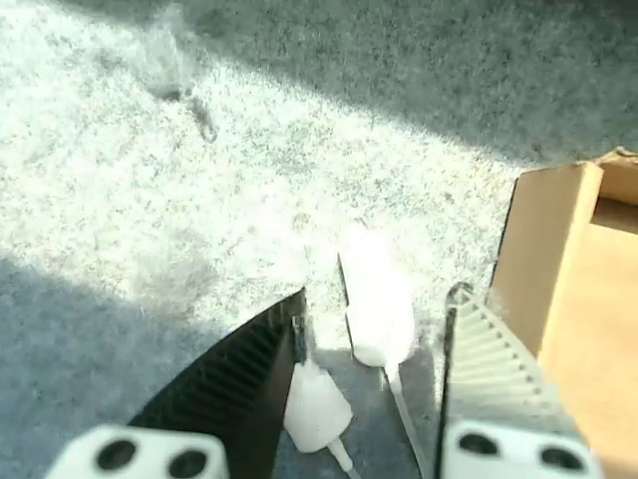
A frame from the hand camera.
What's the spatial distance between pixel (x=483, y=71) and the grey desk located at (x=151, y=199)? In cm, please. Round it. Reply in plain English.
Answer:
As the crow flies, pixel (x=483, y=71) to the grey desk located at (x=151, y=199) is 13 cm.
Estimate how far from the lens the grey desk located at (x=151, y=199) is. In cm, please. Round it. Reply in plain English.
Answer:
The depth of the grey desk located at (x=151, y=199) is 16 cm.
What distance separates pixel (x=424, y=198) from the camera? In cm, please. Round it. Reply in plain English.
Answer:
Looking through the camera, pixel (x=424, y=198) is about 16 cm away.
